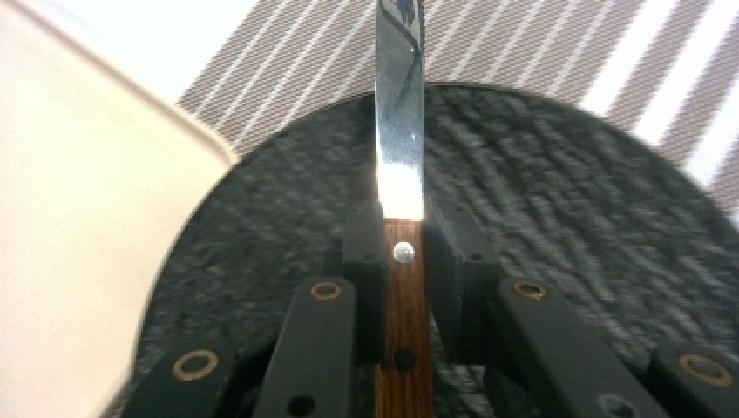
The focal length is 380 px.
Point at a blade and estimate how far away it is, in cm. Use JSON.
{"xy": [398, 82], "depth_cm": 10.3}
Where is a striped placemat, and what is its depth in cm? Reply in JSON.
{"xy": [635, 58], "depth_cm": 15.5}
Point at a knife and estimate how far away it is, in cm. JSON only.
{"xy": [403, 378], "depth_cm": 8.8}
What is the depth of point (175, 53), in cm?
18.1
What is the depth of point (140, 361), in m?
0.13
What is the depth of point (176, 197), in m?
0.17
